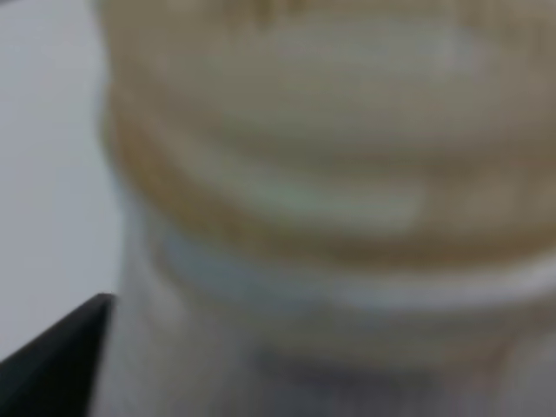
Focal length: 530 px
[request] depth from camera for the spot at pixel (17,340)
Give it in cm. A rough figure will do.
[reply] 17 cm
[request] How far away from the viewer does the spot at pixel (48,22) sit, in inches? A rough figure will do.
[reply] 12 in
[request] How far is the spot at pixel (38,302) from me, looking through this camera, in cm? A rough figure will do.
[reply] 18 cm
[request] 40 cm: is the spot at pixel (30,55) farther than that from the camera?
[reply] no
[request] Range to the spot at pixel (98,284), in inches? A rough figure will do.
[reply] 7 in
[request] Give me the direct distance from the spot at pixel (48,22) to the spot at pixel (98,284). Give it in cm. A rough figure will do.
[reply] 20 cm
